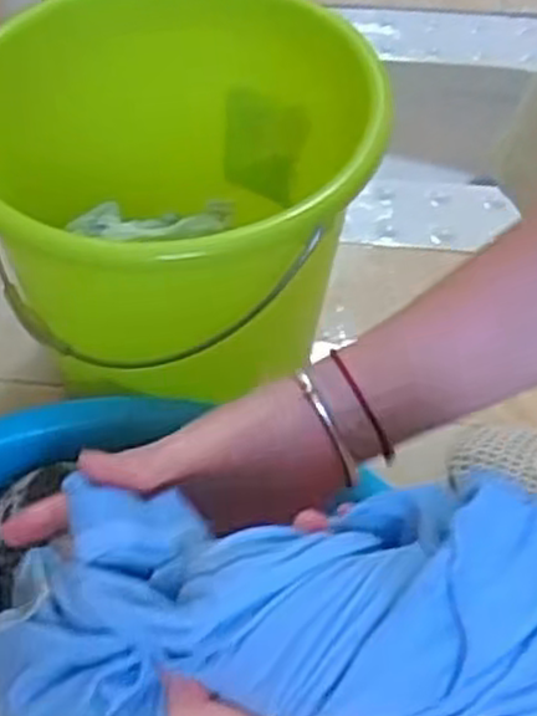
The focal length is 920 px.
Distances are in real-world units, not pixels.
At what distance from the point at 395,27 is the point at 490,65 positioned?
12.9cm

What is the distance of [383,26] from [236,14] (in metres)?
0.485

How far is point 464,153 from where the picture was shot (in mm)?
1215

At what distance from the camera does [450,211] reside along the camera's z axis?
3.297 ft

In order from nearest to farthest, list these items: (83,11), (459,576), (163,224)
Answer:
1. (459,576)
2. (83,11)
3. (163,224)

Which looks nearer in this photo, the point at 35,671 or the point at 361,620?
the point at 361,620

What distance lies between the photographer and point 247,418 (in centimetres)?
42.0

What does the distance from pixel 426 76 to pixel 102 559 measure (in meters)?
0.952

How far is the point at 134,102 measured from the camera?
755 mm

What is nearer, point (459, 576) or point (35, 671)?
point (459, 576)

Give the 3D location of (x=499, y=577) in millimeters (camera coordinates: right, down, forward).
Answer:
(70, 66, 295)

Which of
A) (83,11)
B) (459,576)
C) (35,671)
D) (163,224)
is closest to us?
(459,576)

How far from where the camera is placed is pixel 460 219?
1008mm

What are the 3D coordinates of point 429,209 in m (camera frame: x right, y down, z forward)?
(0.174, -0.164, 1.000)

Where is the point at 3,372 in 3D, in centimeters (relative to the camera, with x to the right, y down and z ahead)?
(-24.8, 1.2, 85.0)

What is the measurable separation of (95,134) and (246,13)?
164mm

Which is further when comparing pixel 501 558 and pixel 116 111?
pixel 116 111

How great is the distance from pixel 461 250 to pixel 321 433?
0.602 metres

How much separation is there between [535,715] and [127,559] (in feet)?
0.495

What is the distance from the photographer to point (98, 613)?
0.340 m

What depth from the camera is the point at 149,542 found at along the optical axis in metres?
0.364

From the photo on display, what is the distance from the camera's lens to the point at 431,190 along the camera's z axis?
1016 mm

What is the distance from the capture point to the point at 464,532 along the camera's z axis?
0.973 ft
